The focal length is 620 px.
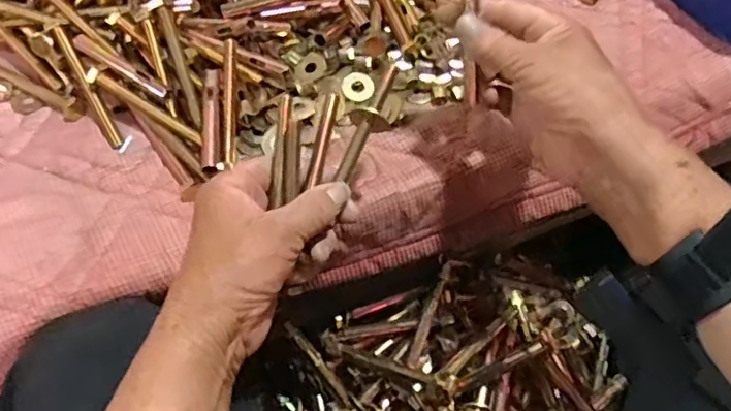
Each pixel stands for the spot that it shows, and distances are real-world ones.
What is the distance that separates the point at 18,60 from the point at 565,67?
42.3 centimetres

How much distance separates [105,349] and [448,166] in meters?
0.26

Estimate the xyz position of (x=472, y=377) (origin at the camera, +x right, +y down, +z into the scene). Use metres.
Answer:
(0.083, 0.133, 0.484)

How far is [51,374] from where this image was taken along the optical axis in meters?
0.36

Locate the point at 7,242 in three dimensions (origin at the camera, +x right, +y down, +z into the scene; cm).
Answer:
(-23.2, 2.4, 40.4)

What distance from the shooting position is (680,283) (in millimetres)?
325

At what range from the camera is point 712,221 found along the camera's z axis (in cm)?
31.7

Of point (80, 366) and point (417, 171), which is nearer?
point (80, 366)

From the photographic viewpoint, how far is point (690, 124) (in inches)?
19.70

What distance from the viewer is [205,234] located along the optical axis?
0.33 meters

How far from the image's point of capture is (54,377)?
36.2 cm

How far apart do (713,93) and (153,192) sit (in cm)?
43.7

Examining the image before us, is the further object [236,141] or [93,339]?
[236,141]

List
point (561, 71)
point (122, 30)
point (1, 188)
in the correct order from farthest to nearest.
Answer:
point (122, 30), point (1, 188), point (561, 71)

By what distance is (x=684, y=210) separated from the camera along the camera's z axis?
1.051 ft

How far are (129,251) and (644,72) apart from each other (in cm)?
41.1

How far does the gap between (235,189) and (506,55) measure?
17.4 cm

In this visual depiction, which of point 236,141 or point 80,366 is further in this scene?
point 236,141

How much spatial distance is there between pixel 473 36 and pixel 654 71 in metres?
0.21

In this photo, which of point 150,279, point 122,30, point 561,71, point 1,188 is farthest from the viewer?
point 122,30

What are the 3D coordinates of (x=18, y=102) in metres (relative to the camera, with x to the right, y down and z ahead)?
(-0.269, -0.080, 0.483)

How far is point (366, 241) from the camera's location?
1.483 feet

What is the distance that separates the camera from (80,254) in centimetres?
39.8
